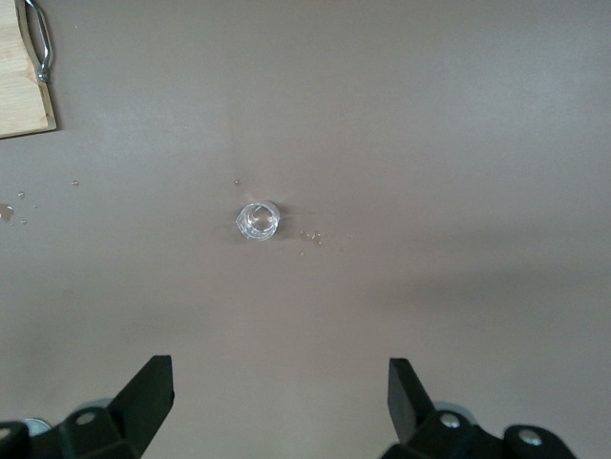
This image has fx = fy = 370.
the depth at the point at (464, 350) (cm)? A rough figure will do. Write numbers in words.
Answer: fifty-six centimetres
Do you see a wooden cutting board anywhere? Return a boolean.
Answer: true
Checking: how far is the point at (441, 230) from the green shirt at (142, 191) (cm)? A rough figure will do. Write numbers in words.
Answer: not in view
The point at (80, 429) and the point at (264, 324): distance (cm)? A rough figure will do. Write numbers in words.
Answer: forty-six centimetres
